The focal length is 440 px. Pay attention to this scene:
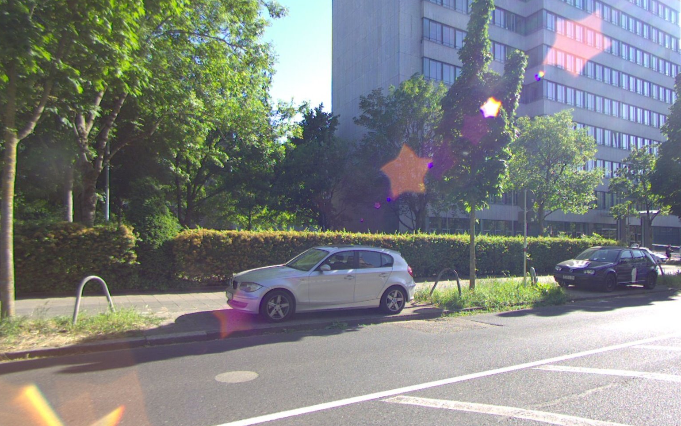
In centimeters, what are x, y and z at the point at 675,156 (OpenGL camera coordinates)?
(1377, 221, -1791)

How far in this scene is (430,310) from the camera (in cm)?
976

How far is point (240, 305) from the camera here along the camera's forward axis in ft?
26.6

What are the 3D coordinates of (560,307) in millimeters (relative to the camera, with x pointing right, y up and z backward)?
(5521, -2282, -10830)

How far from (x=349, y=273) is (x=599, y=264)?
9.65 m

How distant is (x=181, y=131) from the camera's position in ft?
65.1

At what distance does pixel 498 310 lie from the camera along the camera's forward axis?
34.1 feet

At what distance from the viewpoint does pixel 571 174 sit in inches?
1302

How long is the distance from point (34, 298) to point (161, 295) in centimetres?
273

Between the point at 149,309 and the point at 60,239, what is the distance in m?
3.37

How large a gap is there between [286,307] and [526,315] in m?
5.40

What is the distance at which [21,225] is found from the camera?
10.9 m

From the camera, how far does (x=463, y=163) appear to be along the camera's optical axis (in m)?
11.3

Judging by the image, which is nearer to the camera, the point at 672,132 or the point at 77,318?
the point at 77,318

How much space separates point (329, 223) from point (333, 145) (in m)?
8.86

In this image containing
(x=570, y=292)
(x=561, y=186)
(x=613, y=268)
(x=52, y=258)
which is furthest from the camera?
(x=561, y=186)

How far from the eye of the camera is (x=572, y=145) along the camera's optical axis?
29.1m

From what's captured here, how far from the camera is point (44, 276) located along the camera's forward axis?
10.3m

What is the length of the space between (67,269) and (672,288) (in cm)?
1913

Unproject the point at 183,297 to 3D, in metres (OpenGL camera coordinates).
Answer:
(-3.97, -2.06, -10.96)

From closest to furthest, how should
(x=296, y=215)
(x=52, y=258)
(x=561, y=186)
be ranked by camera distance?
(x=52, y=258) → (x=561, y=186) → (x=296, y=215)

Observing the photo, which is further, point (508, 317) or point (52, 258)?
point (52, 258)

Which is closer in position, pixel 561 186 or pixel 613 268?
pixel 613 268
